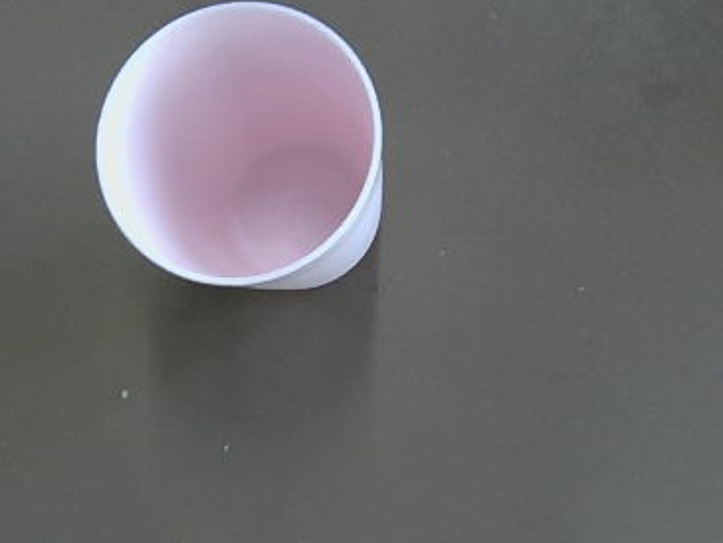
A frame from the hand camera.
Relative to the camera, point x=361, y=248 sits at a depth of 11.6 inches.
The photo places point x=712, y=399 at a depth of 11.5 inches.
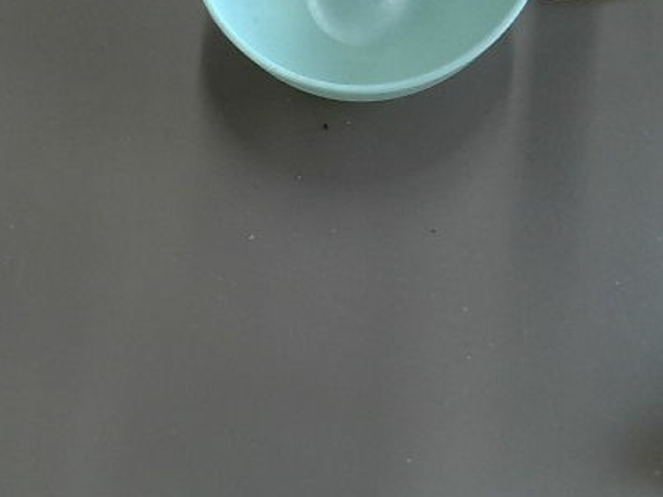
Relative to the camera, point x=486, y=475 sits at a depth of 12.2 inches.
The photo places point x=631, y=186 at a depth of 12.6 inches.
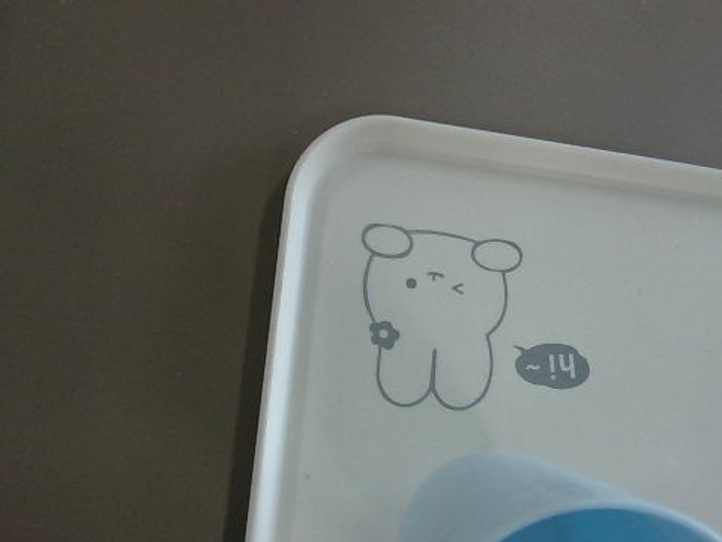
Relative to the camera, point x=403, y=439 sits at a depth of 9.5 inches.
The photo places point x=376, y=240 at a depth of 9.8 inches.
